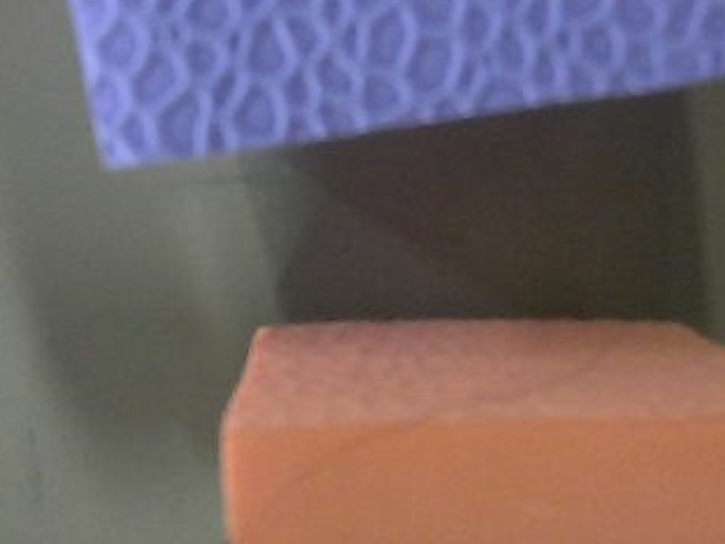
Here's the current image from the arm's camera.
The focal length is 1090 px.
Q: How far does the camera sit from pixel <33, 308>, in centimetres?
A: Pixel <33, 308> sits about 16.2 centimetres away.
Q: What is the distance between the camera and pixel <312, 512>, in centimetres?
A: 9.8 centimetres.
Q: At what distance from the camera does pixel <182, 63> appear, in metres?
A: It's 0.092 metres away.
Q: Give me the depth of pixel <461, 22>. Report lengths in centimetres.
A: About 9.1 centimetres from the camera.
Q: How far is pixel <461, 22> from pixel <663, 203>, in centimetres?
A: Straight line: 7.7 centimetres.
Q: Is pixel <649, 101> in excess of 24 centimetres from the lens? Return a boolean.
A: False
